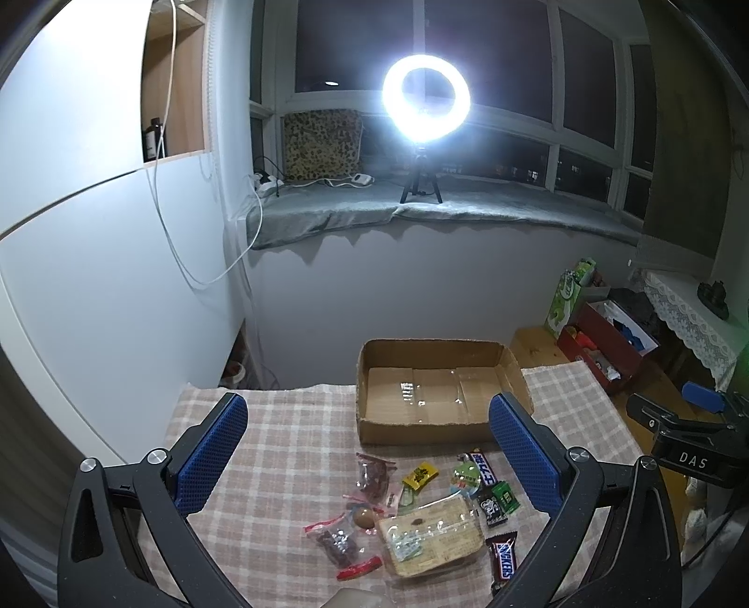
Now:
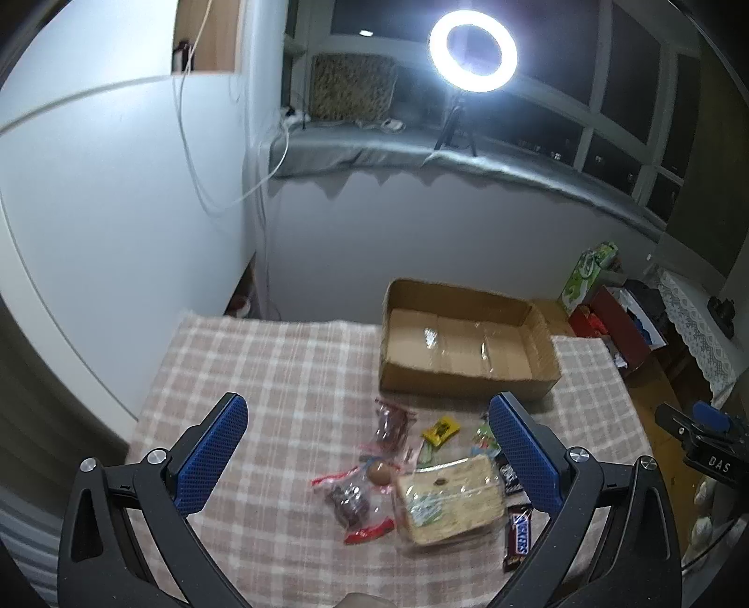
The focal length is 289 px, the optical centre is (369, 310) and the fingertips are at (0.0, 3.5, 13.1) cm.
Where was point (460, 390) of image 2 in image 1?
[436, 437]
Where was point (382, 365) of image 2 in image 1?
[358, 424]
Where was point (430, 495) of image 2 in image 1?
[408, 534]
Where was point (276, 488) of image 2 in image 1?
[275, 536]
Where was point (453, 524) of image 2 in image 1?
[433, 558]
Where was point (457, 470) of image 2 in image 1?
[433, 510]
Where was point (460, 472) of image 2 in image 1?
[436, 511]
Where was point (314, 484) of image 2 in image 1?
[307, 530]
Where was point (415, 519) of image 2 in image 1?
[396, 556]
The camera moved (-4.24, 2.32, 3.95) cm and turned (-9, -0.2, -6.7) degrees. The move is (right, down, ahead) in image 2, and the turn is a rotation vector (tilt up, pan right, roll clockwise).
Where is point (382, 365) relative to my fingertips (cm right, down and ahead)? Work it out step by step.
Same point in image 1: (358, 424)
Lens distortion: small
Corrected for the turn = (358, 424) rotated by (9, 0.2, 6.7) degrees = (349, 372)
Shift in x = 349 - 382 = -33 px
Pixels from centre = 349 - 369 = -20 px
Depth = (focal length * move right - pixels from centre * move ahead) / shift = (289 * (-4.24) - (-20) * 3.95) / (-33) = (-1225.36 - (-79)) / (-33) = -1146.36 / (-33) = 34.7 cm
Right of the camera = (x - centre x) * depth / focal length = (382 - 369) * 34.7 / 289 = 1.6 cm
Down from the camera = (y - centre y) * depth / focal length = (365 - 310) * 34.7 / 289 = 6.6 cm
From the fingertips = (right, down, depth) - fingertips = (1.6, 6.6, 34.7) - (0.0, 3.5, 13.1) = (1.6, 3.1, 21.6) cm
Would closing now pinch that exact spot? no
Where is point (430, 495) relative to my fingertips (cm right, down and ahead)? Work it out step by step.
Same point in image 1: (408, 534)
Lens distortion: too large to triangulate
Estimated depth ≈ 23.9 cm
Right of the camera ≈ 6.1 cm
Down from the camera ≈ 18.4 cm
From the fingertips = (right, down, depth) - fingertips = (6.1, 18.4, 23.9) - (0.0, 3.5, 13.1) = (6.1, 14.9, 10.8) cm
Would closing now pinch that exact spot? no
